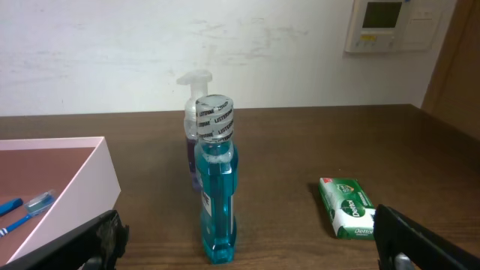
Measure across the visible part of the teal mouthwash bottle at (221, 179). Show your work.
Actual size ~ 3.4 cm
Endpoints: (198, 179), (236, 179)
Apparent size = 236 - 198 = 38 px
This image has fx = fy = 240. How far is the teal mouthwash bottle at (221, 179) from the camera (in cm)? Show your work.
Distance from the camera = focal length * actual size / apparent size = 240 * 3.4 / 38 = 21.5 cm
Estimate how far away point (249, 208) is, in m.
0.331
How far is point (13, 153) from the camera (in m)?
0.308
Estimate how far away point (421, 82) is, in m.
0.672
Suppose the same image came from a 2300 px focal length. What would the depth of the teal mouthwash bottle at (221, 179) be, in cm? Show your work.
Distance from the camera = focal length * actual size / apparent size = 2300 * 3.4 / 38 = 205.8 cm
